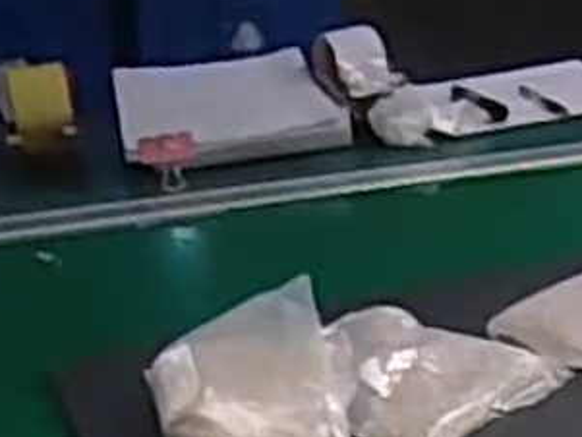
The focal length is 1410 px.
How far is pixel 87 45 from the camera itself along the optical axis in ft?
8.46

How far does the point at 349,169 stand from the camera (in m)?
1.40

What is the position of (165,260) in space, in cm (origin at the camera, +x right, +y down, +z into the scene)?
(-11.4, 3.9, 131.9)

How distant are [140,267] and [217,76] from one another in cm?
31.2

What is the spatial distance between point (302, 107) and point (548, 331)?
578 mm

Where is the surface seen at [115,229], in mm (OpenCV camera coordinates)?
(-156, 10, 1293)

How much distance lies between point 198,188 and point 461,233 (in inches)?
10.71

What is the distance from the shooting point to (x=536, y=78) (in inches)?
63.03

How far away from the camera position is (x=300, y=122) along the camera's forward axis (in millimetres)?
1419

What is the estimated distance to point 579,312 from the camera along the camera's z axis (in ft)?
3.09

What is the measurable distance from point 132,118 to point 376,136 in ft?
0.79

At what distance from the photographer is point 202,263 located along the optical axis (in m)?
1.34

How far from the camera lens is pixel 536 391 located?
34.51 inches

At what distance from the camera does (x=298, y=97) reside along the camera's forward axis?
1.48 meters

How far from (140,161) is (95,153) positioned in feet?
0.17

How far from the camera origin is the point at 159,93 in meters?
1.49

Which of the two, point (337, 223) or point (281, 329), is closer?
point (281, 329)

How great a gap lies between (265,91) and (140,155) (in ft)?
0.69

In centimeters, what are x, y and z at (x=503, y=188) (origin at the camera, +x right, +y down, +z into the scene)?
(21.5, -3.1, 142.7)

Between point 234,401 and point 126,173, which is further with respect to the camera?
point 126,173

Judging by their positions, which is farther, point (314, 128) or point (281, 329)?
point (314, 128)
